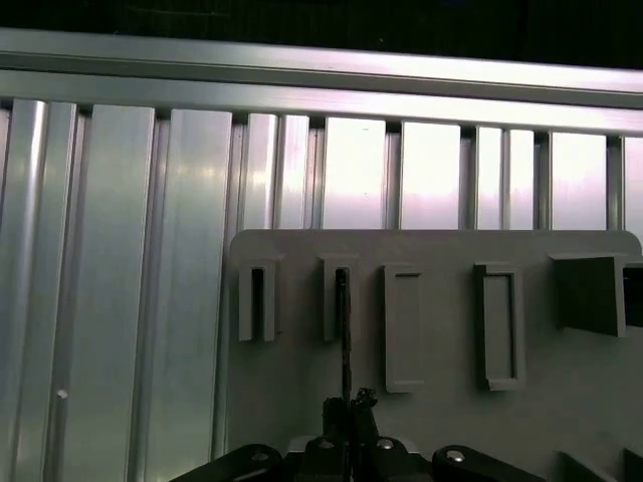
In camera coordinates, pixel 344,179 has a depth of 202 millimetres.
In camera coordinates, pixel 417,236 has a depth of 195 millimetres.
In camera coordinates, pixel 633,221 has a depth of 208 millimetres.
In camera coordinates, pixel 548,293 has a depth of 197 millimetres.
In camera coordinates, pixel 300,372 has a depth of 190 millimetres.
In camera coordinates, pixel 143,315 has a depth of 194 millimetres.
